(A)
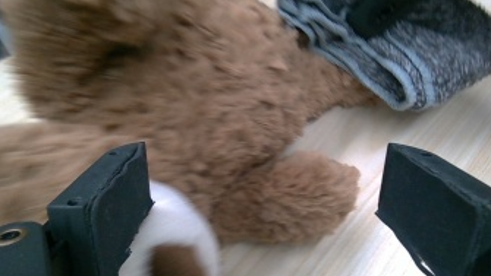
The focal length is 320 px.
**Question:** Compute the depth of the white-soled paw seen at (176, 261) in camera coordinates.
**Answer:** 118 mm

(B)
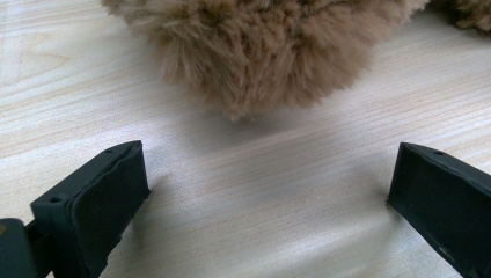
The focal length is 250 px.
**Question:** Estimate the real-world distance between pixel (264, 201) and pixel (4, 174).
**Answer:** 106 mm

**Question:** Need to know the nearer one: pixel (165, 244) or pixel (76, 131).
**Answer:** pixel (165, 244)

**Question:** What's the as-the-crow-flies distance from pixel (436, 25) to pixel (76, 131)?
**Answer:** 192 mm

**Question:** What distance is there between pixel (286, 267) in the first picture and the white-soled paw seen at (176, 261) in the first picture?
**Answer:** 85 mm

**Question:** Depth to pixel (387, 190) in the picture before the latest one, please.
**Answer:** 98 mm

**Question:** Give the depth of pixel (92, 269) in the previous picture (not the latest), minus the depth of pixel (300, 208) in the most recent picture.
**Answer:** -29 mm

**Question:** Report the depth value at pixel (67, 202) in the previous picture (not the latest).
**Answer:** 66 mm

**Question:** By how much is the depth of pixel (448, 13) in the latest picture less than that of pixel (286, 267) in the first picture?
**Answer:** 39 mm

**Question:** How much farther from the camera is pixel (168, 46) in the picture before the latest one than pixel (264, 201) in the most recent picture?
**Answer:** 55 mm

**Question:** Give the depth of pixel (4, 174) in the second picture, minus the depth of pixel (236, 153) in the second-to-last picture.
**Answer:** -64 mm

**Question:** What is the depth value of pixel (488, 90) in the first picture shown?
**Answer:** 249 mm

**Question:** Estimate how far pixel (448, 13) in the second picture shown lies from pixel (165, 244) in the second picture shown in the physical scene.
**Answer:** 189 mm

